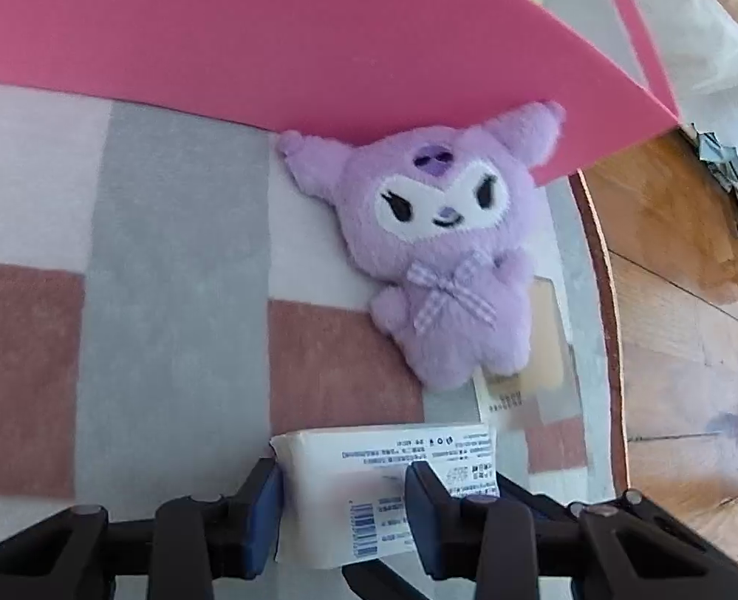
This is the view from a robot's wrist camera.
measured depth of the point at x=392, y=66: 17.6 centimetres
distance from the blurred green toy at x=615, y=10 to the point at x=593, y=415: not found
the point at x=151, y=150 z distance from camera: 17.9 centimetres
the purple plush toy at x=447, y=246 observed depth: 19.4 centimetres
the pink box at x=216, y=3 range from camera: 13.9 centimetres
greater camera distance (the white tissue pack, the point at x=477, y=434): the point at x=477, y=434
